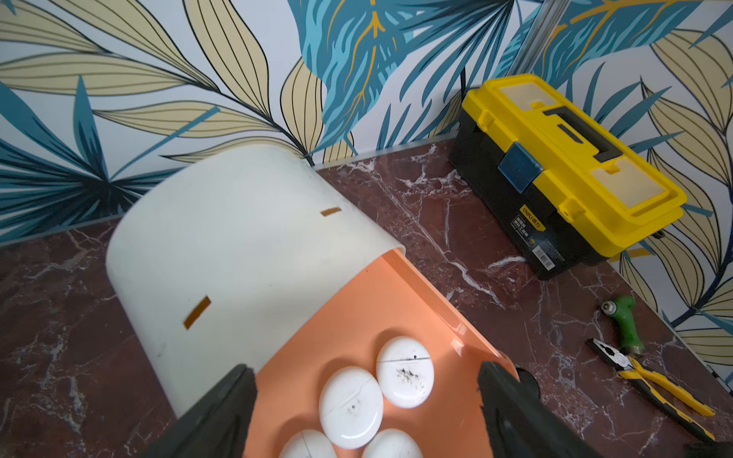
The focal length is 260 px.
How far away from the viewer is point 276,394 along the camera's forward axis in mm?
199

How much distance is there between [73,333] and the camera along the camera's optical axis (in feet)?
1.185

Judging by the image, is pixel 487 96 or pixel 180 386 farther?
pixel 487 96

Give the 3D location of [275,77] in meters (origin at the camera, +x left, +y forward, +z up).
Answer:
(0.152, 0.430, 0.235)

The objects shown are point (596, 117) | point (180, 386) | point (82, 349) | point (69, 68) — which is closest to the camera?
point (180, 386)

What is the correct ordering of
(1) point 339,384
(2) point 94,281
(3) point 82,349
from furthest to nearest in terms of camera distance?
(2) point 94,281, (3) point 82,349, (1) point 339,384

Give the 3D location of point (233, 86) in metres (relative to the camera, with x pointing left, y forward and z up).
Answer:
(0.214, 0.413, 0.212)

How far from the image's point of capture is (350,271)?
0.180 metres

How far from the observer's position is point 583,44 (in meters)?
0.519

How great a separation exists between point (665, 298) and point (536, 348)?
13.35 inches

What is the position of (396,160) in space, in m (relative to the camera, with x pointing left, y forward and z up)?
(-0.073, 0.613, 0.150)

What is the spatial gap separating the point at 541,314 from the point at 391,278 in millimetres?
357

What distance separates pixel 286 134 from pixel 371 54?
0.701ft

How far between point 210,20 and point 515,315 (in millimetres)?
626

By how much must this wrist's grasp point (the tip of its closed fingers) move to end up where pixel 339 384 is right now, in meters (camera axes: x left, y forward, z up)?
(0.020, 0.101, -0.061)

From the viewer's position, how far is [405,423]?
20.7 centimetres

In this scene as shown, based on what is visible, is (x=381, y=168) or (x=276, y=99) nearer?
(x=276, y=99)

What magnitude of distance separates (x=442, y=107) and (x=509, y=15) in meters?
0.202

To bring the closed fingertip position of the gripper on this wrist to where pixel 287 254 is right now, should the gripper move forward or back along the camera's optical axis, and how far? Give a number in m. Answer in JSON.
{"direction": "forward", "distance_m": 0.086}

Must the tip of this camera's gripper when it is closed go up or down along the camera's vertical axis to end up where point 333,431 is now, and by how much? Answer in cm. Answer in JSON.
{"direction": "down", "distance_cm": 8.4}

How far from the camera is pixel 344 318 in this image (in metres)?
0.233

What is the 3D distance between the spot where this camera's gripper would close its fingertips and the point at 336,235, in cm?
11.6

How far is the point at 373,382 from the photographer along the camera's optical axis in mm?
203

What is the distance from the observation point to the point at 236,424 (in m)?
0.082

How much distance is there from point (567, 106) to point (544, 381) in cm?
45.1

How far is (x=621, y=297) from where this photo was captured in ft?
1.534

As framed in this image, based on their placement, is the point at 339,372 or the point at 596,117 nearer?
the point at 339,372
